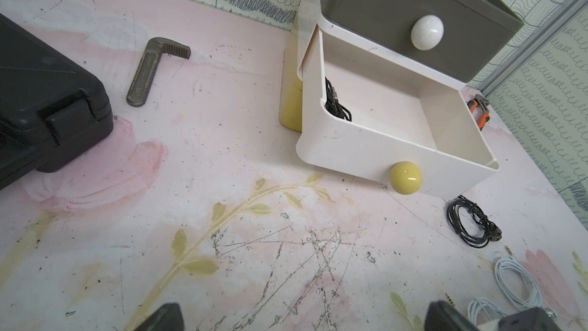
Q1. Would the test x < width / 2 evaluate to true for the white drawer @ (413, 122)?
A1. no

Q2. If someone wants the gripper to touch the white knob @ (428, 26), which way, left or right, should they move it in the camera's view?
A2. right

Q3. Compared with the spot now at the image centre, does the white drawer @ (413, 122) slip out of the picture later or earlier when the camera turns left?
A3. earlier

